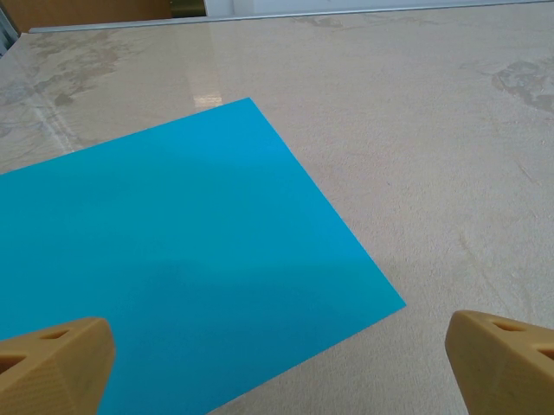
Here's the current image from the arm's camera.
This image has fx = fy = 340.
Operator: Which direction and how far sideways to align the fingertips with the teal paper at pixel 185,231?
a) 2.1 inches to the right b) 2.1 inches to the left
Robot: b
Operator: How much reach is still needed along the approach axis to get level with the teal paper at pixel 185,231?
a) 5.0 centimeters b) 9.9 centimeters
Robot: b
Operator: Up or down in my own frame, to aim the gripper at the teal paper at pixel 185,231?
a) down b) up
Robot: a
